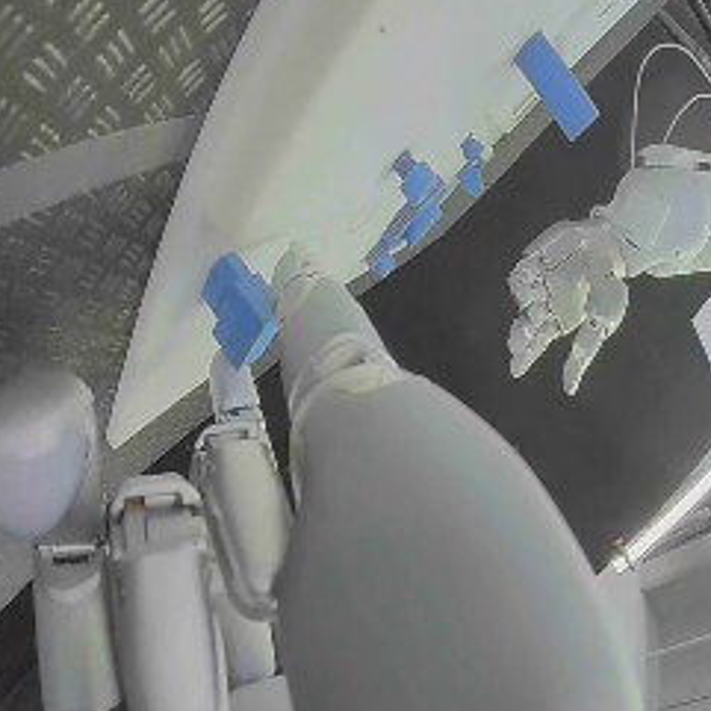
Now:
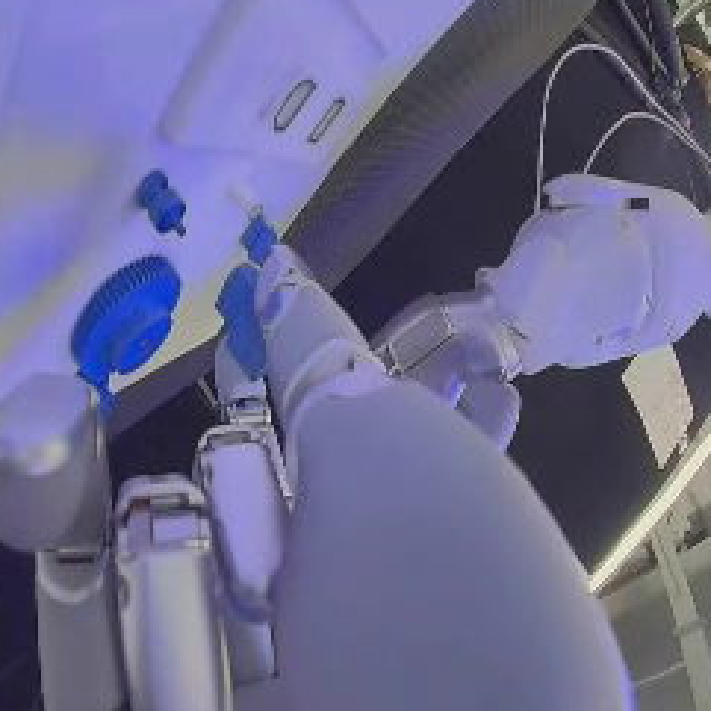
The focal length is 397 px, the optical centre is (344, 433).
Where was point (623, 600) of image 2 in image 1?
[683, 558]
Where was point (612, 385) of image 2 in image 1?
[681, 328]
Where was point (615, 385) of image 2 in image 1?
[687, 324]
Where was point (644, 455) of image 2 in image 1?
[710, 397]
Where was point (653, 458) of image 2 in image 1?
out of view
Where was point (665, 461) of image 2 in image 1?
out of view
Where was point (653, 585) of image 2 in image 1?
out of view
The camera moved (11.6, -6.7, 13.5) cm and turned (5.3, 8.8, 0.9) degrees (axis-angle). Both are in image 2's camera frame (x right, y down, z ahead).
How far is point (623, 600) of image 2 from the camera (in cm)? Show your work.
Same point in image 1: (683, 558)
Lens distortion: too large to triangulate
Estimated depth ≈ 275.0 cm
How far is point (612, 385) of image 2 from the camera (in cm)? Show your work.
Same point in image 1: (681, 328)
Lens distortion: too large to triangulate
Estimated depth ≈ 99.2 cm
